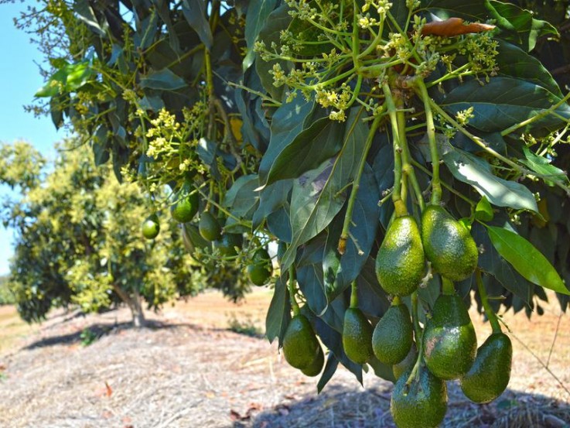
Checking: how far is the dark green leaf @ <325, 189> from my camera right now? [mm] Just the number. 1180
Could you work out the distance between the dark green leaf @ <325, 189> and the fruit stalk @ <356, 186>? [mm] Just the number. 74
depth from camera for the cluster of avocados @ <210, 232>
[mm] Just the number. 1538
